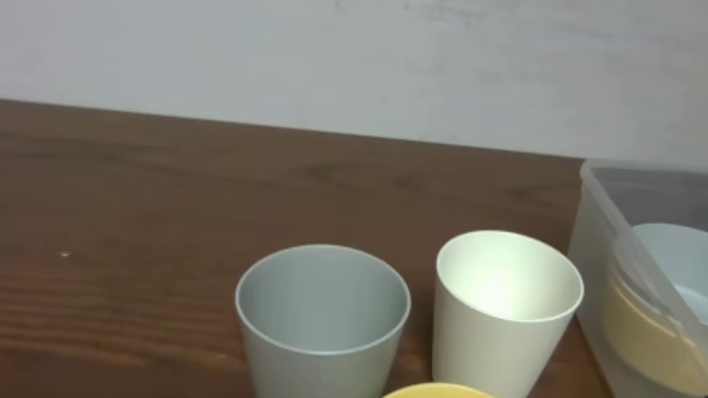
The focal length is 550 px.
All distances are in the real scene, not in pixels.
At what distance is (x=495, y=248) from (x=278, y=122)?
1.179 feet

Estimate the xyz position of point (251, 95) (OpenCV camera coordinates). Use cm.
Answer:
(-10.4, -10.6, 59.7)

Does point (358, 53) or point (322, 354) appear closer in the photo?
point (322, 354)

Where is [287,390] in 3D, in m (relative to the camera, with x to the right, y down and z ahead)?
(-0.029, 0.084, 0.240)

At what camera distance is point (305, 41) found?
56.5cm

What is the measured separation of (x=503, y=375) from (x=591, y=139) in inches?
16.03

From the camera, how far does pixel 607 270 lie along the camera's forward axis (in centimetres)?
31.6

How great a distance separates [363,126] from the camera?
1.983 feet

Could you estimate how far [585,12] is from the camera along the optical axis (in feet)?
1.727

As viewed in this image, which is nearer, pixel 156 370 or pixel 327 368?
pixel 327 368

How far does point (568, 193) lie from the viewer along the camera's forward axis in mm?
533

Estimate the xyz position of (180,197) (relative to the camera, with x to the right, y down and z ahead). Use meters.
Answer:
(-0.142, 0.000, 0.478)

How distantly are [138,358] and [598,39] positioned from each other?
1.624ft

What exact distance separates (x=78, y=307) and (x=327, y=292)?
0.169 metres

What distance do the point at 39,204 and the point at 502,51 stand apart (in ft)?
1.413

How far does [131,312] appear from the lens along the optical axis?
0.355 meters

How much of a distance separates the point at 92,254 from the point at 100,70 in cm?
26.8

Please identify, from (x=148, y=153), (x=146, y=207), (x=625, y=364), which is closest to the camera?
(x=625, y=364)

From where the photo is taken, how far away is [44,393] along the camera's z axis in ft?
0.979

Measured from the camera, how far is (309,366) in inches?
8.86

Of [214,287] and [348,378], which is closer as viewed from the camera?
[348,378]

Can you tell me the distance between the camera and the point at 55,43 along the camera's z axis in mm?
588

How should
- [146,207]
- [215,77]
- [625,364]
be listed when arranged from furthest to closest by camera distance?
1. [215,77]
2. [146,207]
3. [625,364]
